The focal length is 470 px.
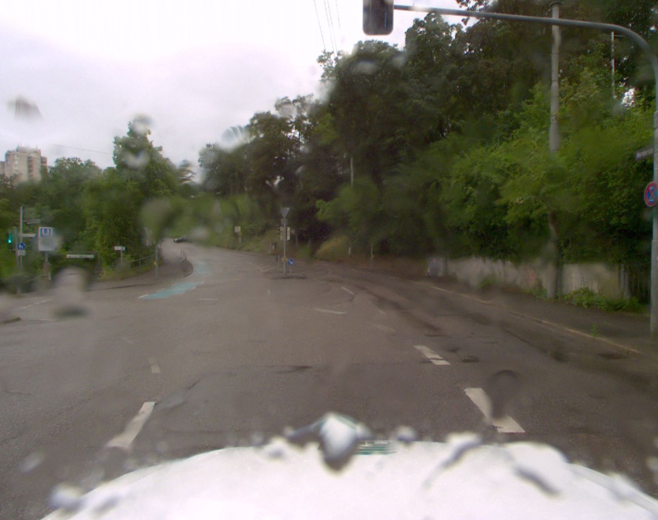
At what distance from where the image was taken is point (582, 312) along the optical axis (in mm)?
11519

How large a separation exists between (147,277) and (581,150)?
88.7 ft

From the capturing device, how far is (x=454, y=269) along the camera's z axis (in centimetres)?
2525

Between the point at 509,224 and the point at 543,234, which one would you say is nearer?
the point at 543,234

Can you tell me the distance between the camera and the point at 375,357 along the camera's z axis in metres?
7.38

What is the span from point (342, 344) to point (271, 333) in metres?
2.17

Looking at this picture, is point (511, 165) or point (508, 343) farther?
point (511, 165)

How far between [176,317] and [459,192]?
12.8 metres

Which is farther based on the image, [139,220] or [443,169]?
[139,220]

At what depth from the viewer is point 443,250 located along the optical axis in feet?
89.7

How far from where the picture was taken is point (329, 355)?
750cm

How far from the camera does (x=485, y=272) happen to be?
21501 mm

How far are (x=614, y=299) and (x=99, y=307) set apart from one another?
54.2 feet

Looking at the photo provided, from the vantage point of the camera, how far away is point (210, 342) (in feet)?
30.0

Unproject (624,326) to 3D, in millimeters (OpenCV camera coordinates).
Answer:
(6007, 1337, 9334)

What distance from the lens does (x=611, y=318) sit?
34.3 ft

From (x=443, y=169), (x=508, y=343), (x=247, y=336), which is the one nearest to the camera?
(x=508, y=343)

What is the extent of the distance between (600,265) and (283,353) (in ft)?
31.7

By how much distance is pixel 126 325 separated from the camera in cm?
1203

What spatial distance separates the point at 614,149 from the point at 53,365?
12.1 meters

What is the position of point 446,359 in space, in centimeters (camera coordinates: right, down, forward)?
(184, 154, 732)

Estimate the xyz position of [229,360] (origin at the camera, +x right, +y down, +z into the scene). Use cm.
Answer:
(-154, 156, 753)

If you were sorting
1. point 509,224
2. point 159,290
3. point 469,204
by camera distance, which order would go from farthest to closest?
point 159,290
point 469,204
point 509,224
